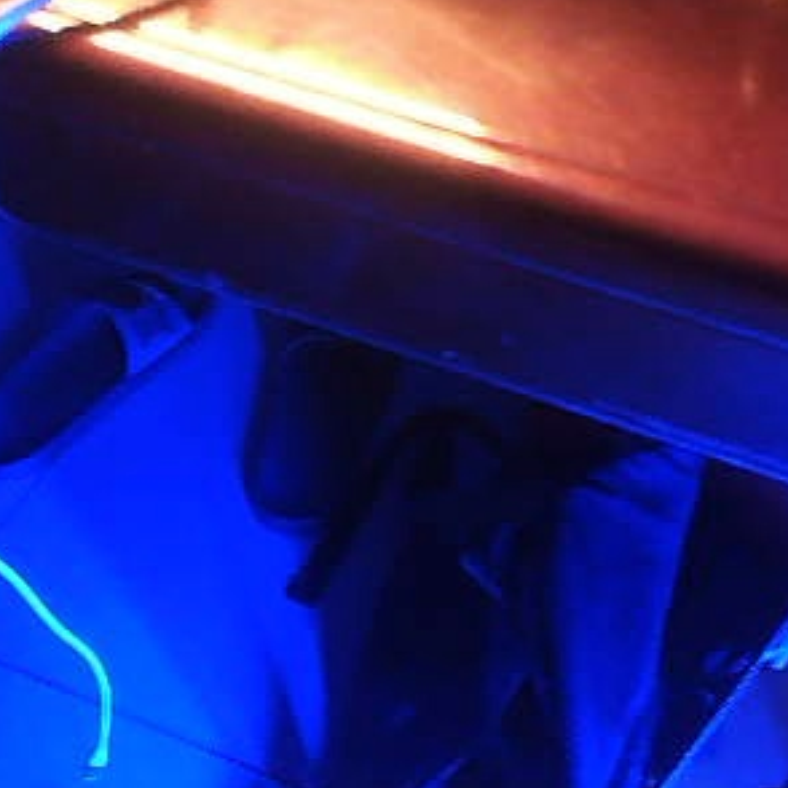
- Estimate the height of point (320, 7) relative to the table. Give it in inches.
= 0.0
